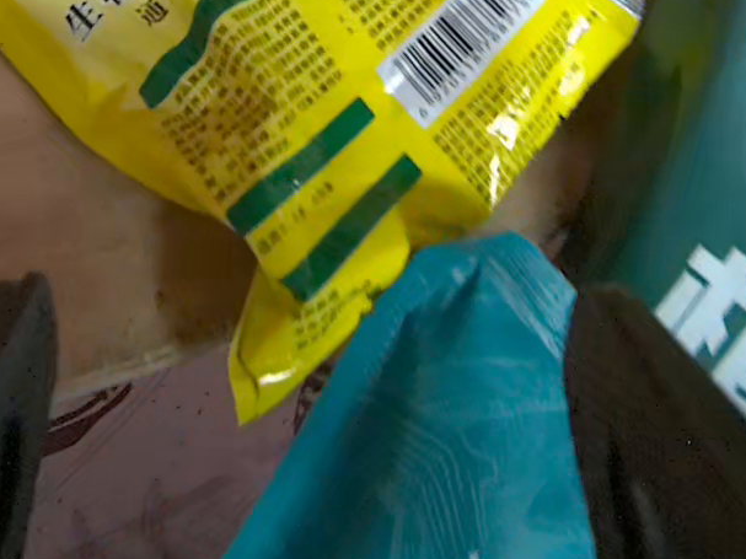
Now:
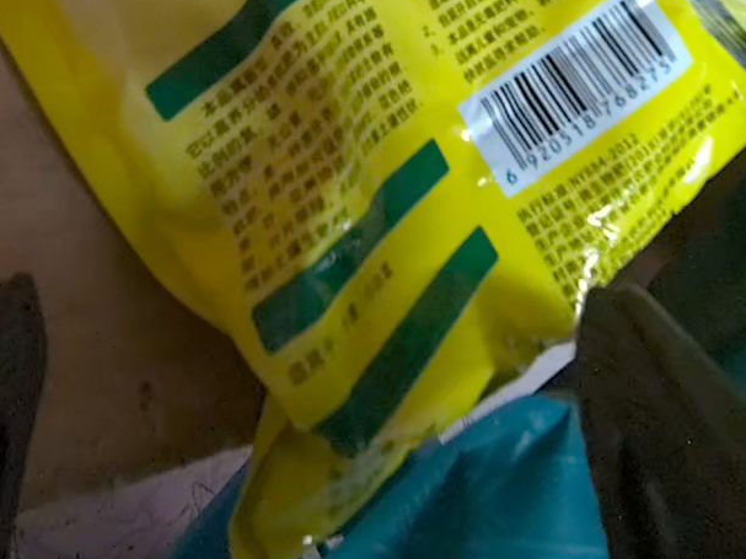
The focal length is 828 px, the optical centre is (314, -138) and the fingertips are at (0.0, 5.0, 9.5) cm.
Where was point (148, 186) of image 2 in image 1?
[142, 153]
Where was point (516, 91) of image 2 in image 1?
[420, 48]
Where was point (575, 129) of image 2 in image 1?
[466, 66]
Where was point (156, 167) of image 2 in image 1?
[145, 141]
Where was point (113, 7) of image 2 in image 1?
[100, 44]
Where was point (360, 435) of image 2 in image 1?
[312, 285]
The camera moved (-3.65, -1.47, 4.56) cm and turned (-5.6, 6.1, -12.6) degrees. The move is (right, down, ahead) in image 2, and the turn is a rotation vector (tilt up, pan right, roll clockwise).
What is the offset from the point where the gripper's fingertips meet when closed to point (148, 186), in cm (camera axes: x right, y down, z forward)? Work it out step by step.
Match in image 1: (142, 153)
Lens distortion: small
With the camera's turn undone = (142, 153) rotated by (5.6, -6.1, 12.6) degrees = (3, 19)
Shift in y = 19 - 186 = -167 px
Pixels from centre = 19 - (-138) = 157 px
Depth = (focal length * move down - pixels from centre * move ahead) / shift = (828 * (-1.47) - 157 * 4.56) / (-167) = (-1217.16 - 715.92) / (-167) = -1933.08 / (-167) = 11.6 cm
Right of the camera ~ -2.3 cm
Down from the camera ~ 4.3 cm
Offset = (right, down, depth) - fingertips = (-2.3, 4.3, 11.6) - (0.0, 5.0, 9.5) = (-2.3, -0.7, 2.1) cm
Between the fingers? no
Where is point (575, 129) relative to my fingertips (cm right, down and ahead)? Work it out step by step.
Match in image 1: (466, 66)
Lens distortion: small
With the camera's turn undone = (466, 66) rotated by (5.6, -6.1, 12.6) degrees = (337, -2)
Shift in x = 337 - 575 = -238 px
Pixels from centre = 337 - 314 = 23 px
Depth = (focal length * move right - pixels from centre * move ahead) / shift = (828 * (-3.65) - 23 * 4.56) / (-238) = (-3022.2 - 104.88) / (-238) = -3127.08 / (-238) = 13.1 cm
Right of the camera ~ 4.2 cm
Down from the camera ~ 4.0 cm
Offset = (right, down, depth) - fingertips = (4.2, 4.0, 13.1) - (0.0, 5.0, 9.5) = (4.2, -1.0, 3.6) cm
Between the fingers? no
